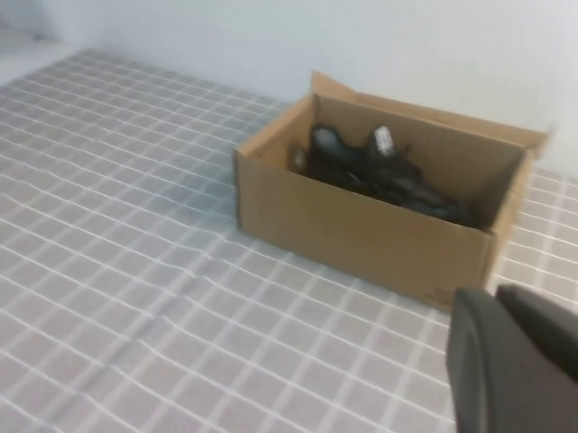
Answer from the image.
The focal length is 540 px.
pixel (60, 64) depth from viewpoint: 1.211 metres.
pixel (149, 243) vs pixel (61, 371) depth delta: 0.167 metres.
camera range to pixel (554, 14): 0.772 metres.
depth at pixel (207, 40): 1.110 metres.
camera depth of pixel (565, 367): 0.073 metres.
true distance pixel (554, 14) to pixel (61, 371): 0.784 metres.
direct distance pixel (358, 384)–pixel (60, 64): 1.010 metres.
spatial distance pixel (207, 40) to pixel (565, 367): 1.124 metres.
